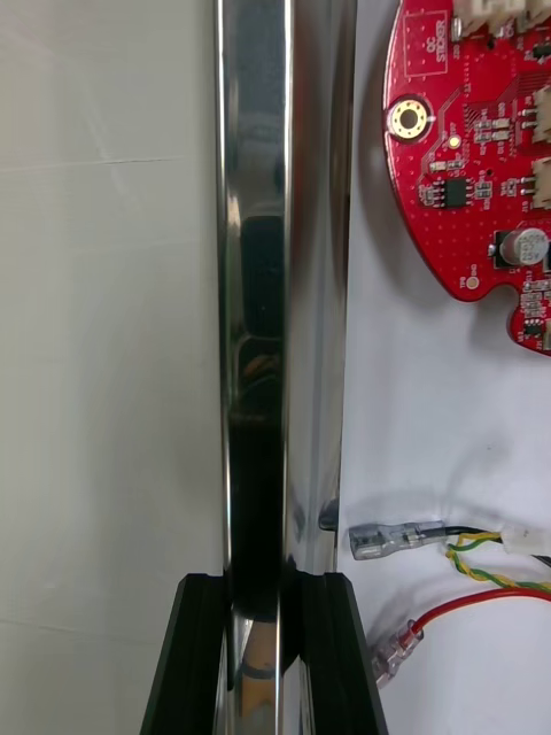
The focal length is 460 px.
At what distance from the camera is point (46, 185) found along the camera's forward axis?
101 mm

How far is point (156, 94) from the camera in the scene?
0.310ft

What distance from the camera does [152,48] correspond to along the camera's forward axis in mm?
94

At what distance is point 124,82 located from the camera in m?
0.10

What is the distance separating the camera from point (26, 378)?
11.0cm

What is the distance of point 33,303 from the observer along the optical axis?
0.11 m

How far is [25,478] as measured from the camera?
0.12 meters

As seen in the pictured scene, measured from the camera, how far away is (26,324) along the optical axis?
10.8 cm

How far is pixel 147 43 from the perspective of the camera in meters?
0.09
